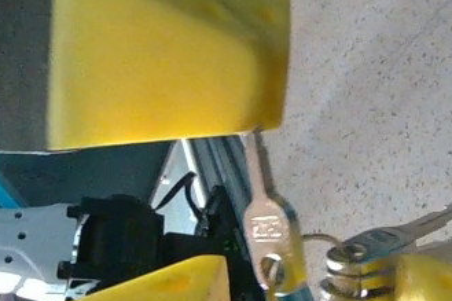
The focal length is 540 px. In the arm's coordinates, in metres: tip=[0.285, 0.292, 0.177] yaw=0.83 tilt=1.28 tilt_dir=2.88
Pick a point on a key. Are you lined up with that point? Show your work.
Key: at (275, 254)
Spot straight below the gripper: (343, 286)
Gap right in the picture: about -0.009 m
Gap up in the picture: about 0.007 m
Picture right, in the arm's axes = (cos(yaw), sin(yaw)) = (cos(0.83), sin(0.83)) = (0.675, 0.738)
Picture up, in the arm's axes = (-sin(yaw), cos(yaw)) = (-0.738, 0.675)
Move = gap right * picture right + gap up * picture up = -0.009 * (0.675, 0.738) + 0.007 * (-0.738, 0.675) = (-0.011, -0.002) m
Goal = tip + move = (0.285, 0.292) + (-0.011, -0.002) = (0.274, 0.290) m
Distance to move = sqrt((-0.011)^2 + (-0.002)^2) = 0.011 m
Lined up (within 0.02 m)? 0.011 < 0.02, so yes
